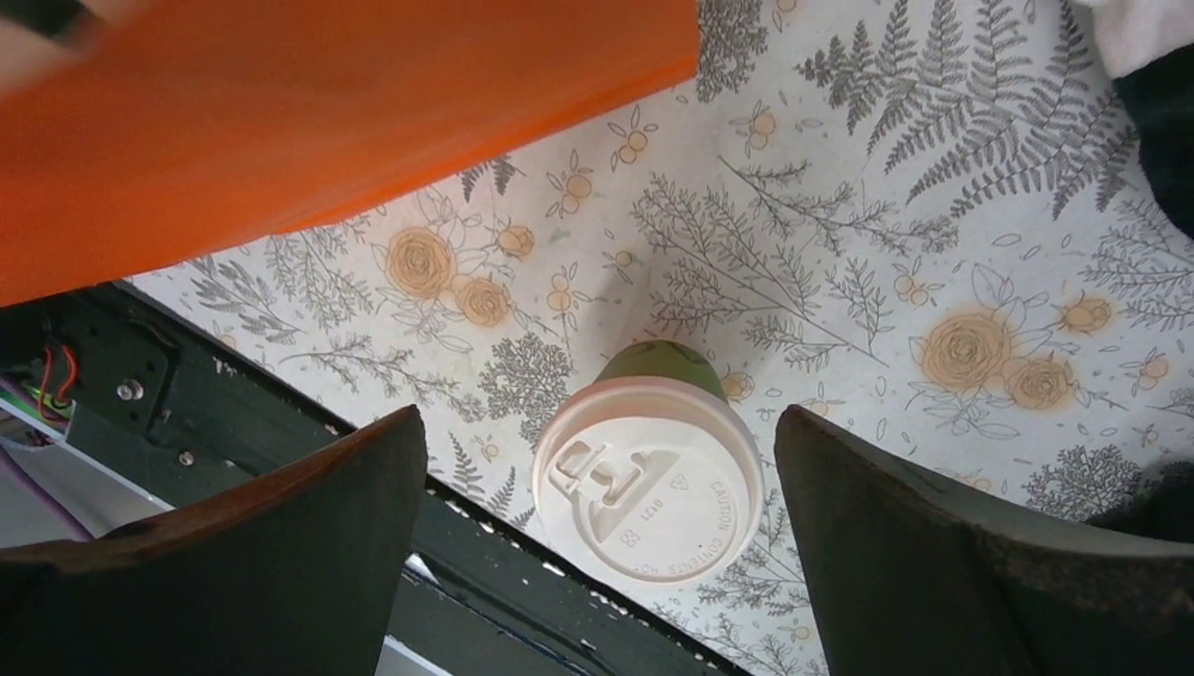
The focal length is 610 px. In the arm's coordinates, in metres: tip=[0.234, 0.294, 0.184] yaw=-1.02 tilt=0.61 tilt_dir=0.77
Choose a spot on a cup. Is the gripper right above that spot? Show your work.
Cup: pixel (648, 471)
Where the gripper would land: (655, 286)
Error right in the image: about 0.007 m
Error up in the image: about -0.046 m
Image right, in the arm's axes = (cos(yaw), sin(yaw)) = (cos(-1.02), sin(-1.02)) = (0.523, -0.852)
Image up, in the arm's axes = (-sin(yaw), cos(yaw)) = (0.852, 0.523)
Move = error right * image right + error up * image up = 0.007 * (0.523, -0.852) + (-0.046) * (0.852, 0.523) = (-0.036, -0.030) m
Goal = tip + move = (0.234, 0.294) + (-0.036, -0.030) = (0.198, 0.264) m
Distance to move = sqrt((-0.036)^2 + (-0.030)^2) = 0.047 m
Lined up (within 0.02 m)? 0.047 >= 0.02, so no
